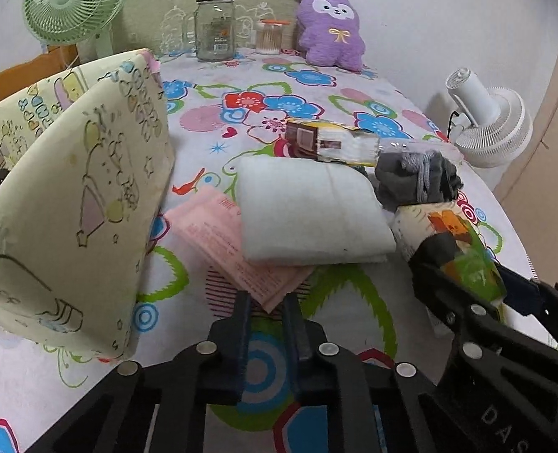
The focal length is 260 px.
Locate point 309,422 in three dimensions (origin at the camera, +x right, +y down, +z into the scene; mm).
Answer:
(16, 90, 92)

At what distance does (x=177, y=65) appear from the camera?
0.389m

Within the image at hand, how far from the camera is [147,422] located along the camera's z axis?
52 mm

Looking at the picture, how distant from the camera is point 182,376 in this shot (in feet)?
0.195

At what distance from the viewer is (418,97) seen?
63.3 centimetres

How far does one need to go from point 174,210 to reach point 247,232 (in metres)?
0.068

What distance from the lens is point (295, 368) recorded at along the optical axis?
7.2 cm

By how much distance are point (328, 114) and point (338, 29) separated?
0.286m

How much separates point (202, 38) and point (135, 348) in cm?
48.9

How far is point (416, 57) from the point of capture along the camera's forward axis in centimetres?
52.9

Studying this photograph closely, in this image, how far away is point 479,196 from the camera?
0.217 m

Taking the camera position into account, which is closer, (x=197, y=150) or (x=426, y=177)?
(x=426, y=177)

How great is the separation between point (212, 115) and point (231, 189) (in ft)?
0.402

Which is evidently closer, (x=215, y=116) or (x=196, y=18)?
(x=215, y=116)

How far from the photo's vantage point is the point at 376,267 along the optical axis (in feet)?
0.488

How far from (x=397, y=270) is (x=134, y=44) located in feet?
2.264

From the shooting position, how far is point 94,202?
75 millimetres

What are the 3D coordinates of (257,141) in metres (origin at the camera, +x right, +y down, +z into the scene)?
(-0.018, -0.076, 0.220)

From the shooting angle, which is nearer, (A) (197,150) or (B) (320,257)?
(B) (320,257)

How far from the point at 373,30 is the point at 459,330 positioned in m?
0.695

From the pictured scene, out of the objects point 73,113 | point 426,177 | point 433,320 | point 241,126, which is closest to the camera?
point 73,113

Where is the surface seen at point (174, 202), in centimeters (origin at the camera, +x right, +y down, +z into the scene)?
(-7.2, -1.7, 16.7)

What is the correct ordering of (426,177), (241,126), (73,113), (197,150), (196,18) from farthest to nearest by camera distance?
(196,18), (241,126), (197,150), (426,177), (73,113)
